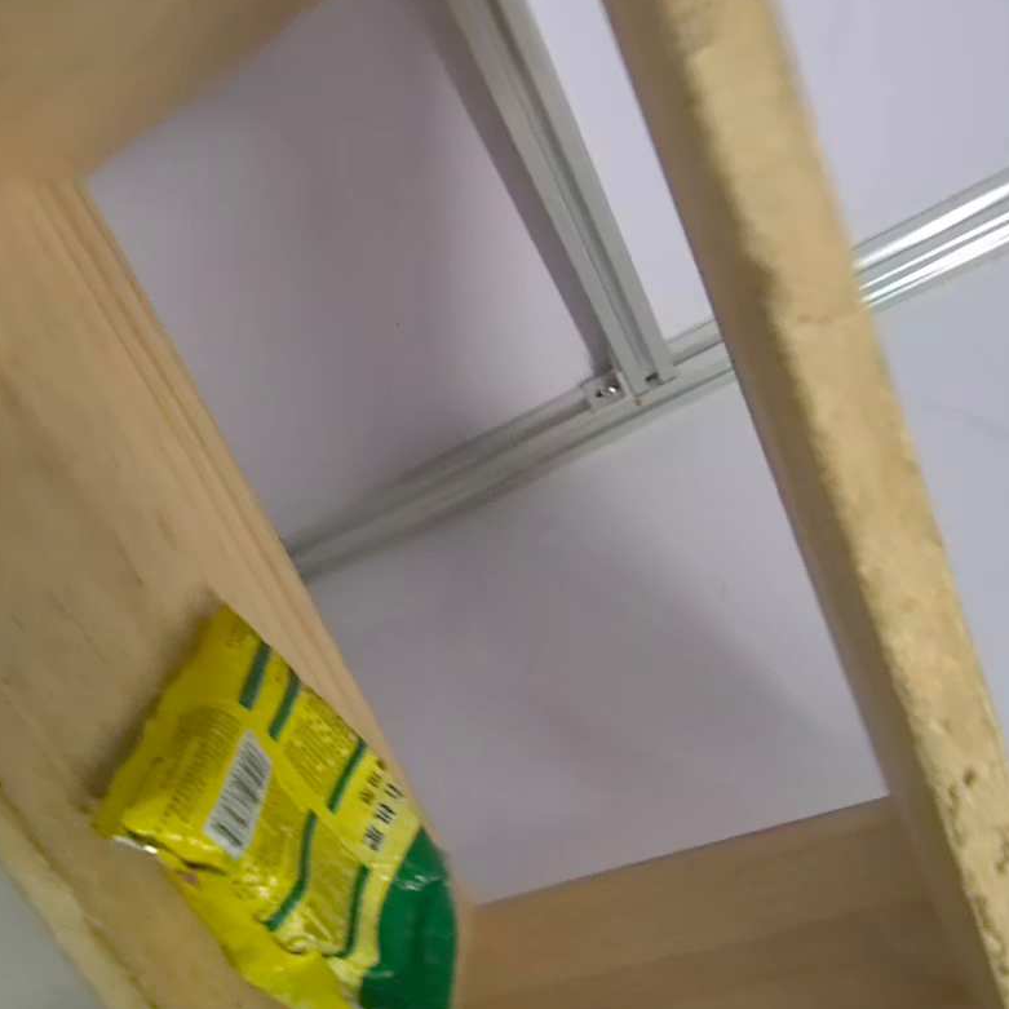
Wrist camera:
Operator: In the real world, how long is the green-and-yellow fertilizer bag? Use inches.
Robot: 5.4 inches
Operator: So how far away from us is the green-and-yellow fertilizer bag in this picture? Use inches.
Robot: 10.6 inches
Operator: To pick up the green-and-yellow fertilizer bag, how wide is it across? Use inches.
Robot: 3.2 inches
